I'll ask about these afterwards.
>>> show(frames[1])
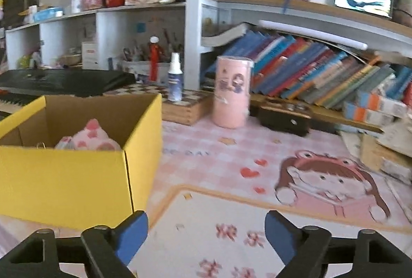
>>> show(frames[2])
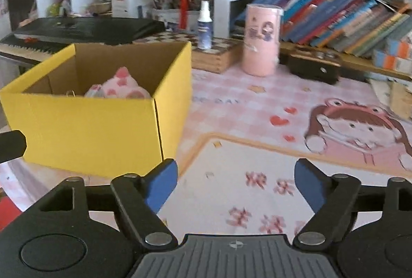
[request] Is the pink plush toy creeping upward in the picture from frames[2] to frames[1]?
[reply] no
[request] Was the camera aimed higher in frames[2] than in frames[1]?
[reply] no
